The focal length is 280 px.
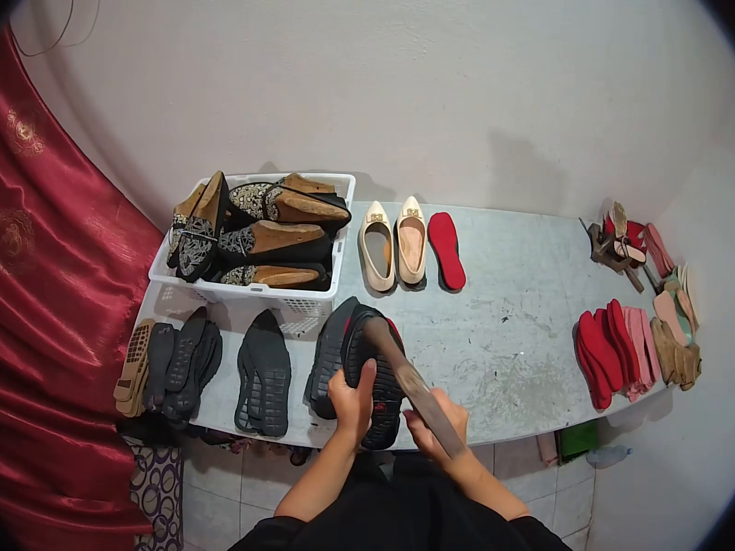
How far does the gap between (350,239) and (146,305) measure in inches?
25.20

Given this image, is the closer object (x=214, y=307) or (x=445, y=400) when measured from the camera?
(x=445, y=400)

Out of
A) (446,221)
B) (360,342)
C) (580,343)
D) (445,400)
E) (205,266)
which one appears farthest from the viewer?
(446,221)

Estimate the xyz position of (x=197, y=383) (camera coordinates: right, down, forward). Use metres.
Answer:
(-0.366, 0.236, 0.499)

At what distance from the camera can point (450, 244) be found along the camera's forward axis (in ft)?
2.418

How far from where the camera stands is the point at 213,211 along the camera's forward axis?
0.518 metres

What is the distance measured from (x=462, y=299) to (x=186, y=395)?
26.62 inches

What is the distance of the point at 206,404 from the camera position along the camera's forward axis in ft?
1.707

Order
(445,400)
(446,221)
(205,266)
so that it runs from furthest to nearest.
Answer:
(446,221)
(205,266)
(445,400)

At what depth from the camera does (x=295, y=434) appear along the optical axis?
1.647 feet

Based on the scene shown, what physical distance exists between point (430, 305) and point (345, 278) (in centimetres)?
22.1

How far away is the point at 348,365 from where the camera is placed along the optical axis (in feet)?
1.118

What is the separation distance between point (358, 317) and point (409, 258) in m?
0.394

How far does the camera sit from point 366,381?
0.334 meters

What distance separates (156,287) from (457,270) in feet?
2.800

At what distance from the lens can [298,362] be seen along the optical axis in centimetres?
59.0

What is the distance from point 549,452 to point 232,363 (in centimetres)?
146.8

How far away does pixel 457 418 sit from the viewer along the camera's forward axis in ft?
0.904

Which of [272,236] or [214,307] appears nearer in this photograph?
[272,236]

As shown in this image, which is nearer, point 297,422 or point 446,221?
point 297,422

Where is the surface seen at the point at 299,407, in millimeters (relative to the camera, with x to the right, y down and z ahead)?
(-140, 276, 532)

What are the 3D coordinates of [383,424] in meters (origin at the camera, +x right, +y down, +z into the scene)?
(0.024, 0.222, 0.380)

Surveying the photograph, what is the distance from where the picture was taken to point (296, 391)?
1.809 ft
